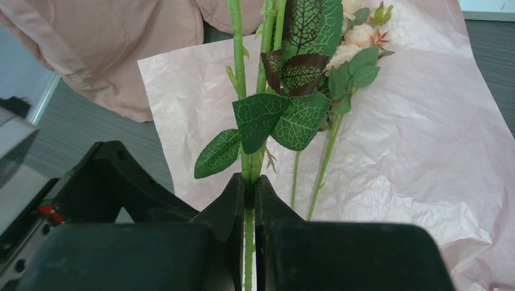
Input: To pick up the bloom at (356,36), how wide is it across? Answer in a sentence.
Output: It measures about 35 millimetres.
Input: What depth would a depth sensor at the camera report for the bloom at (356,36)? Answer in a sentence.
Output: It's 398 millimetres away.
